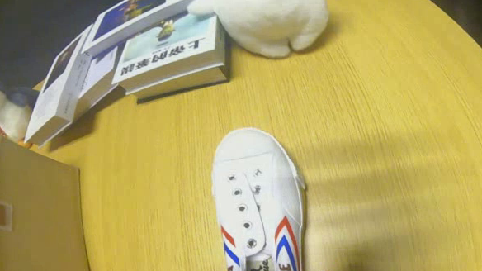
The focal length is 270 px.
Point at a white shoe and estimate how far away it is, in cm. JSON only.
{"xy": [258, 229], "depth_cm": 24.0}
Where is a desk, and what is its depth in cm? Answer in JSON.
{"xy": [416, 155], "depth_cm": 25.8}
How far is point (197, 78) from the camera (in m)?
0.357
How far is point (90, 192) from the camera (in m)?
0.391
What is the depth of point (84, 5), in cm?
48.2
